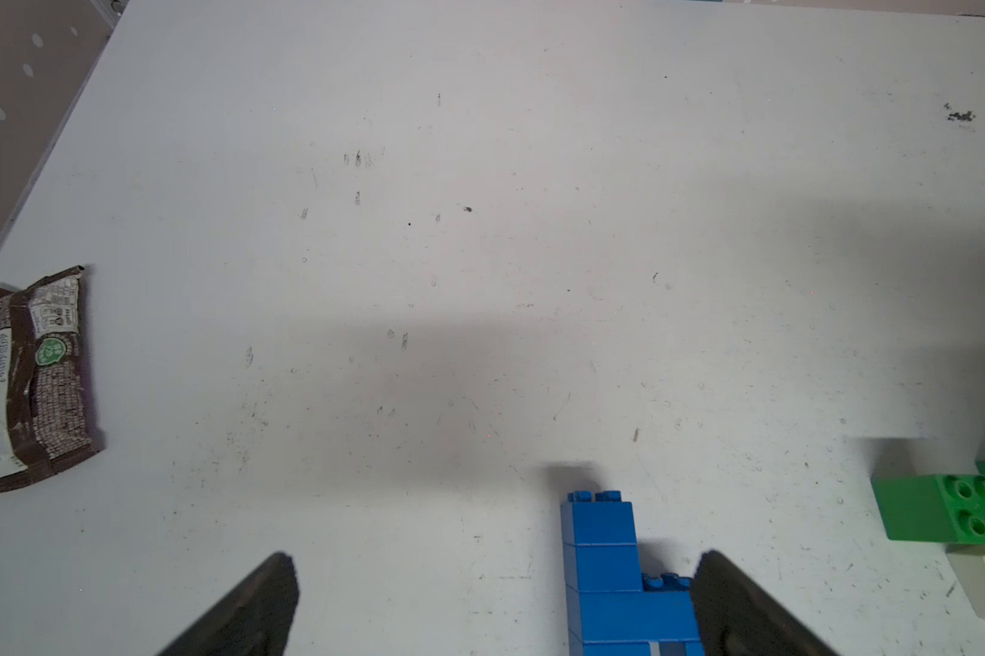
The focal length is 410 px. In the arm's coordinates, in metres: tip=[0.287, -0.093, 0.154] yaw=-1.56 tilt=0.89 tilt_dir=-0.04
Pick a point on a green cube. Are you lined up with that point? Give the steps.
Green cube: pixel (935, 508)
Spot straight below the gripper: (475, 548)
Offset right in the image ~ 0.243 m
Offset up in the image ~ 0.018 m
Image right, in the arm's axes = (cos(yaw), sin(yaw)) = (cos(-1.56), sin(-1.56)) = (0.011, -1.000)
Image up, in the arm's axes = (-sin(yaw), cos(yaw)) = (1.000, 0.011)
Move = offset right * image right + offset up * image up = 0.243 * (0.011, -1.000) + 0.018 * (1.000, 0.011) = (0.021, -0.243) m
New position = tip + move = (0.287, -0.093) + (0.021, -0.243) = (0.308, -0.336) m
Distance to move = sqrt(0.021**2 + (-0.243)**2) = 0.244 m
Lined up (within 0.02 m)? 0.244 >= 0.02, so no
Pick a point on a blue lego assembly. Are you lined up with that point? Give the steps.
Blue lego assembly: pixel (630, 608)
Spot straight below the gripper: (475, 548)
Offset right in the image ~ 0.072 m
Offset up in the image ~ -0.023 m
Image right, in the arm's axes = (cos(yaw), sin(yaw)) = (cos(-1.56), sin(-1.56)) = (0.011, -1.000)
Image up, in the arm's axes = (-sin(yaw), cos(yaw)) = (1.000, 0.011)
Move = offset right * image right + offset up * image up = 0.072 * (0.011, -1.000) + (-0.023) * (1.000, 0.011) = (-0.022, -0.072) m
New position = tip + move = (0.287, -0.093) + (-0.022, -0.072) = (0.265, -0.165) m
Distance to move = sqrt((-0.022)**2 + (-0.072)**2) = 0.075 m
Lined up (within 0.02 m)? 0.075 >= 0.02, so no
